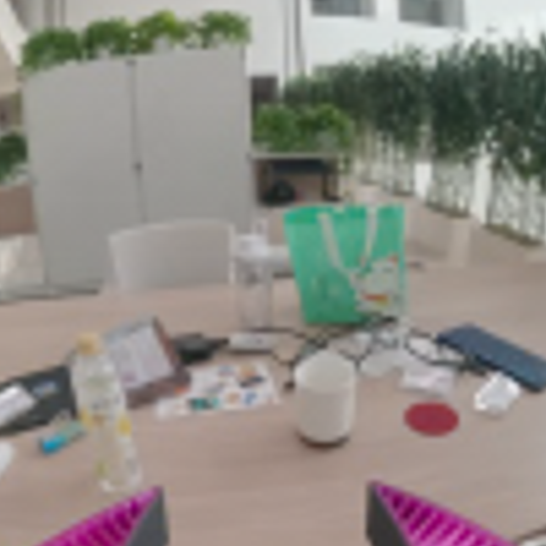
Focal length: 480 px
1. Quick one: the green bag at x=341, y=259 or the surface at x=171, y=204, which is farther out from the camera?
The surface at x=171, y=204
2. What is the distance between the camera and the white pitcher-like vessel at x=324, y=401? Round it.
Approximately 64 centimeters
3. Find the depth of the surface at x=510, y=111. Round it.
Approximately 304 centimeters
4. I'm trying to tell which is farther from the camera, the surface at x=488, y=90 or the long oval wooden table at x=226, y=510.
The surface at x=488, y=90
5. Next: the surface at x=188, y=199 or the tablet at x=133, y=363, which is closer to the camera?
The tablet at x=133, y=363
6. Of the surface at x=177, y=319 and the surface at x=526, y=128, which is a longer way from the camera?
The surface at x=526, y=128
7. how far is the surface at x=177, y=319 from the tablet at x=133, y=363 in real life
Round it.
Approximately 27 centimeters
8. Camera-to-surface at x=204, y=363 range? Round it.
Approximately 93 centimeters
